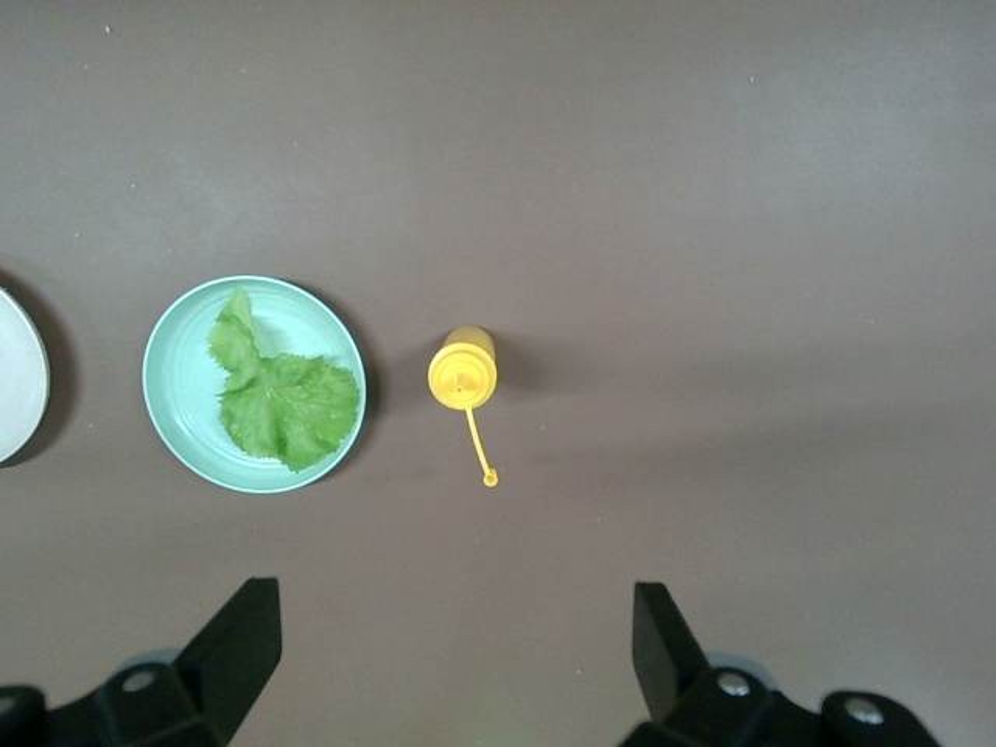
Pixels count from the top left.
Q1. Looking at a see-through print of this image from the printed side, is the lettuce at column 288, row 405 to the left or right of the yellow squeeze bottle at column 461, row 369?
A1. left

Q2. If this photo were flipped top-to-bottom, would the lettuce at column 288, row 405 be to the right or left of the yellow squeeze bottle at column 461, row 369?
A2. left

